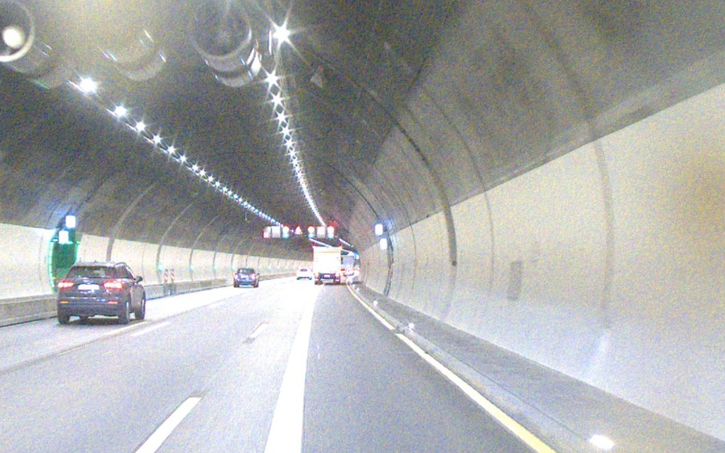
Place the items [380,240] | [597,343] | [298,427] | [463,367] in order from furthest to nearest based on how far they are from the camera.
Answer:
1. [380,240]
2. [463,367]
3. [597,343]
4. [298,427]

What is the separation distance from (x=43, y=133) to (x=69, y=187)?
10581mm

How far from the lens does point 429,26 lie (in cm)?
2003

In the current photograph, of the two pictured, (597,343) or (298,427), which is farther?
(597,343)

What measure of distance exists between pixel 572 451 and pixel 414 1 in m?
11.1

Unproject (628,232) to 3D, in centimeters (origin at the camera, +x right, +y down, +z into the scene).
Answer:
(324, 7, 1416)

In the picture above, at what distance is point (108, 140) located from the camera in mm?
50864

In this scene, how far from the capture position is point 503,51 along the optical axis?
56.1 feet

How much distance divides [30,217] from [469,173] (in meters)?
29.4

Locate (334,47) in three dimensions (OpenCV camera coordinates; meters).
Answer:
(-0.69, -4.19, 28.39)

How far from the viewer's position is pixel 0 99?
3570cm

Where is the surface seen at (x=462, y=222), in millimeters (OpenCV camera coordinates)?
(2562, -106, 29567)

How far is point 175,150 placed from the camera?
6293cm

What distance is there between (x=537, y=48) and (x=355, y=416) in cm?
587

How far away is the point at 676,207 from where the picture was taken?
40.0 ft

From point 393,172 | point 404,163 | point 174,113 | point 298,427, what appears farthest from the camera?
point 174,113

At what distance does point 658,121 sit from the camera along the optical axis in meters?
12.4

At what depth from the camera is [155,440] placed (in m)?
10.6

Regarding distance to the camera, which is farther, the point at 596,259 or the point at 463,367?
the point at 463,367

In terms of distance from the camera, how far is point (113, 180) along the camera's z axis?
2373 inches

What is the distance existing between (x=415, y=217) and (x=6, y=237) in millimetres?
17581

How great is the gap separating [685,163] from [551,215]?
677 cm

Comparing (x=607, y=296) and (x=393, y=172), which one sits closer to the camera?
(x=607, y=296)
